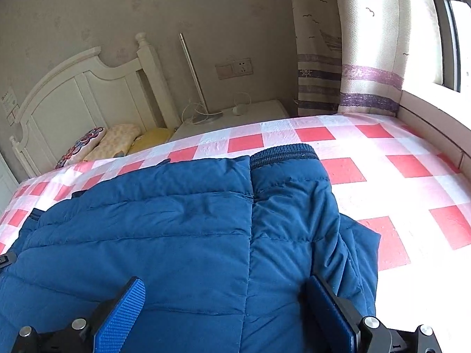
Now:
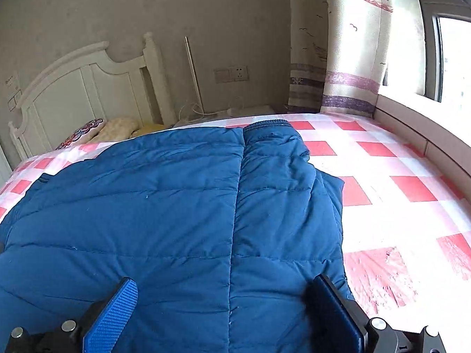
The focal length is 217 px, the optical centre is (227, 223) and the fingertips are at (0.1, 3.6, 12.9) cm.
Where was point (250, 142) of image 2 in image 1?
[260, 192]
